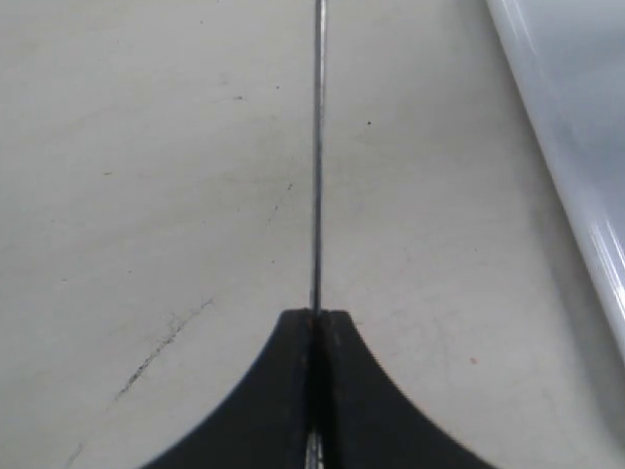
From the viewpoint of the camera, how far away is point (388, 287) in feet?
0.79

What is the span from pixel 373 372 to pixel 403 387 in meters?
0.15

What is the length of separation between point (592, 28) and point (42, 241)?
0.30 metres

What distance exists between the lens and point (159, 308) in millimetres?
256

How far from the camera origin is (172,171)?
271 millimetres

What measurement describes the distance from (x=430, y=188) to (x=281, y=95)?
0.09 meters

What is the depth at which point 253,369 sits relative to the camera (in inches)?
3.49

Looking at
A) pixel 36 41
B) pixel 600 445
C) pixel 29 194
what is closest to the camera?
pixel 600 445

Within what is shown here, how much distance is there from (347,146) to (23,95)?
195mm

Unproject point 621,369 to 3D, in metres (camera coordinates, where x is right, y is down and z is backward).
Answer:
(0.130, 0.057, -0.217)

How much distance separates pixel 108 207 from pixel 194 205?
0.158 ft

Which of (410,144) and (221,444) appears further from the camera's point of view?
(410,144)

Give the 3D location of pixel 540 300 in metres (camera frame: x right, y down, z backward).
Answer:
(0.101, 0.029, -0.228)

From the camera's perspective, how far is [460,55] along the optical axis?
0.847 ft

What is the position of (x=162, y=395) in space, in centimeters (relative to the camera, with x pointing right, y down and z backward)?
(-7.1, 7.7, -24.7)

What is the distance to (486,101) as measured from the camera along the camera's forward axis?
25.1 cm

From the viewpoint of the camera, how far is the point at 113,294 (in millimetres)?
262

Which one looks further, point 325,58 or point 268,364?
point 325,58

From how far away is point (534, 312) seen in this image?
0.23 metres

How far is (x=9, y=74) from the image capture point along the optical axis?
0.990 feet

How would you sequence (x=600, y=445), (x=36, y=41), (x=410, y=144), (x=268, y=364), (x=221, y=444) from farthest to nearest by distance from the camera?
(x=36, y=41) → (x=410, y=144) → (x=600, y=445) → (x=268, y=364) → (x=221, y=444)

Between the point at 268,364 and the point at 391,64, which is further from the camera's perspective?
the point at 391,64

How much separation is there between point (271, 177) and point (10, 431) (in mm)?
179
